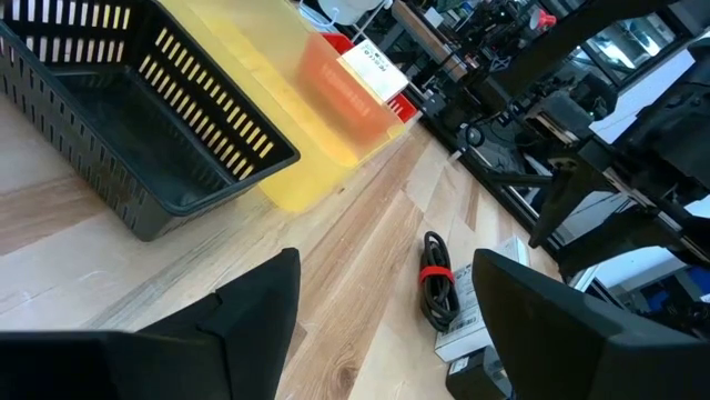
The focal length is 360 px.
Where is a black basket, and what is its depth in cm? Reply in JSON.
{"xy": [122, 90], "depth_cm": 25.8}
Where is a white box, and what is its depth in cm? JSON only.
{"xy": [467, 337], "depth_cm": 28.9}
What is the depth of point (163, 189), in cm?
23.3
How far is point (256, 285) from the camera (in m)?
0.079
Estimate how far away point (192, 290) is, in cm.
20.0
